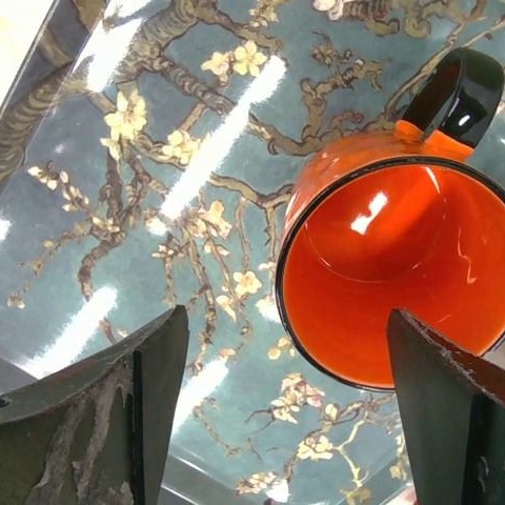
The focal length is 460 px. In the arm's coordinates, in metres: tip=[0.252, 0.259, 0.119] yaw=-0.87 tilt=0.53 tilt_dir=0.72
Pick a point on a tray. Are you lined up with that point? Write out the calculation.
Tray: at (177, 100)
Going straight down, the gripper lands at: (288, 305)
Gap right in the image ≈ -0.056 m
Gap up in the image ≈ 0.066 m
Image right, in the arm's axes = (cos(yaw), sin(yaw)) = (cos(-0.87), sin(-0.87)) = (0.645, -0.764)
Image up, in the arm's axes = (-sin(yaw), cos(yaw)) = (0.764, 0.645)
Move = gap right * image right + gap up * image up = -0.056 * (0.645, -0.764) + 0.066 * (0.764, 0.645) = (0.014, 0.085) m
New position = tip + move = (0.252, 0.259) + (0.014, 0.085) = (0.266, 0.344) m
Distance to move = sqrt(0.014^2 + 0.085^2) = 0.086 m
Lined up (within 0.02 m)? 0.086 >= 0.02, so no
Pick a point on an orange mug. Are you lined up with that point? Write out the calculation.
Orange mug: at (406, 234)
Going straight down, the gripper lands at: (288, 305)
Gap right in the image ≈ 0.057 m
Gap up in the image ≈ 0.001 m
Image right, in the arm's axes = (cos(yaw), sin(yaw)) = (cos(-0.87), sin(-0.87)) = (0.645, -0.764)
Image up, in the arm's axes = (-sin(yaw), cos(yaw)) = (0.764, 0.645)
Move = gap right * image right + gap up * image up = 0.057 * (0.645, -0.764) + 0.001 * (0.764, 0.645) = (0.038, -0.043) m
New position = tip + move = (0.252, 0.259) + (0.038, -0.043) = (0.290, 0.216) m
Distance to move = sqrt(0.038^2 + (-0.043)^2) = 0.057 m
Lined up (within 0.02 m)? 0.057 >= 0.02, so no
